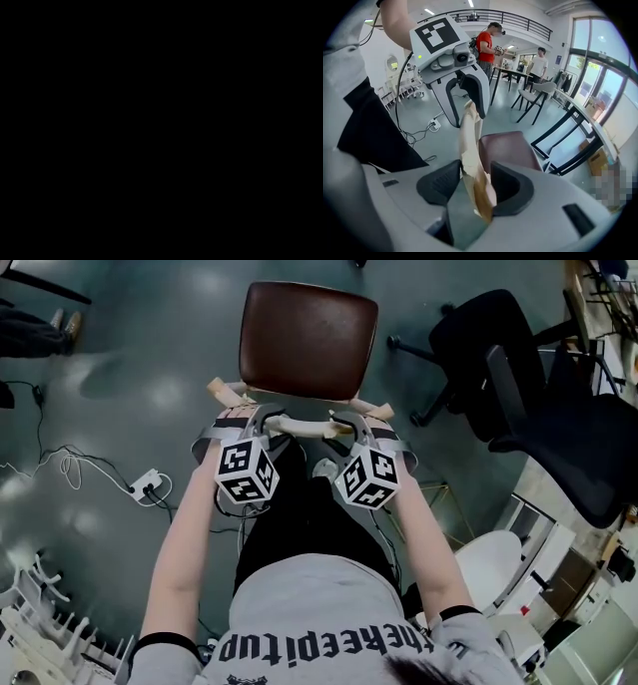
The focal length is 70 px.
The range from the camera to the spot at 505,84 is 2.9 meters.
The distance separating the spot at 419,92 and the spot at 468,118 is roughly 2.9 meters.
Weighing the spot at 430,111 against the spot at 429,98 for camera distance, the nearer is the spot at 430,111.
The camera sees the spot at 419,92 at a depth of 2.0 meters.
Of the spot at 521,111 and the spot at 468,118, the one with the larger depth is the spot at 521,111.
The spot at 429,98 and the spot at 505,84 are 3.0 meters apart.
